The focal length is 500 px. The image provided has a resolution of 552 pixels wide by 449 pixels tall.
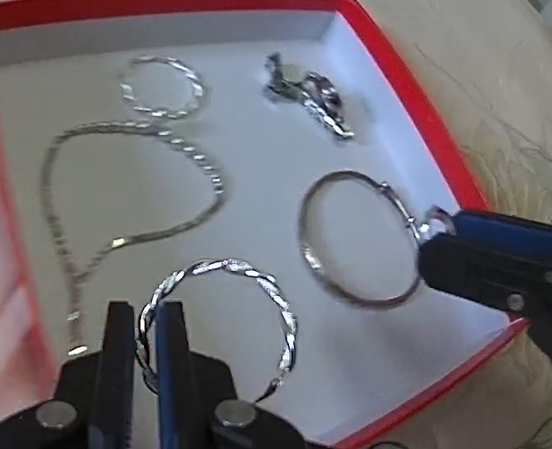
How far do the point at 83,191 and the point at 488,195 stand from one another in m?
0.226

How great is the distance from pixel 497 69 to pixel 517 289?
26.5 centimetres

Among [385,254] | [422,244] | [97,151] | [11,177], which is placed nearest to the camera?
[422,244]

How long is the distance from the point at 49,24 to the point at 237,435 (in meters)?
0.190

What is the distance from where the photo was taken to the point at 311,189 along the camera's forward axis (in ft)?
0.783

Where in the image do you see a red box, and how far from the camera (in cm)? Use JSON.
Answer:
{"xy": [6, 91], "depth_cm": 19.5}

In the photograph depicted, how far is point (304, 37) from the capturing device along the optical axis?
0.936ft

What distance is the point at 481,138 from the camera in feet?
0.987

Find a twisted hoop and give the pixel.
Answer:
[161,84]

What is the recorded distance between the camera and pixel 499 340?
209 mm

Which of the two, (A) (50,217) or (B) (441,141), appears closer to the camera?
(A) (50,217)

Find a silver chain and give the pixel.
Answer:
(128, 197)

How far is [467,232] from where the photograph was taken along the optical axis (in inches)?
6.62

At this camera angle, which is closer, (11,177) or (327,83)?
(11,177)

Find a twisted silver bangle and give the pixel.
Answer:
(234, 312)

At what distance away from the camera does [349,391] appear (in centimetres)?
20.4

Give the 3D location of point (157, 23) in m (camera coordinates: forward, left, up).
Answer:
(0.226, 0.055, 0.098)

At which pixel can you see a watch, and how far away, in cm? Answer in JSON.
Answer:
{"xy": [311, 95], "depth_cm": 26.1}

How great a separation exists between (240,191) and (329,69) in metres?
0.108

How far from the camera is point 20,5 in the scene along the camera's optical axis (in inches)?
6.87

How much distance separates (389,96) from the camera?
0.269m

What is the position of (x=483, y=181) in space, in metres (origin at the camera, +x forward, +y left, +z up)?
(0.287, -0.128, 0.023)
